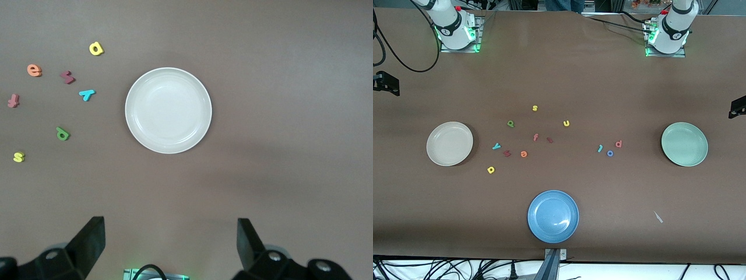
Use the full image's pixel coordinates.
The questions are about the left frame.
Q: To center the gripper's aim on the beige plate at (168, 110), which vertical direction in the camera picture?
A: Up.
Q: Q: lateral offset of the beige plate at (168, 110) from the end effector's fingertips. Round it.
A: 0.03 meters left.
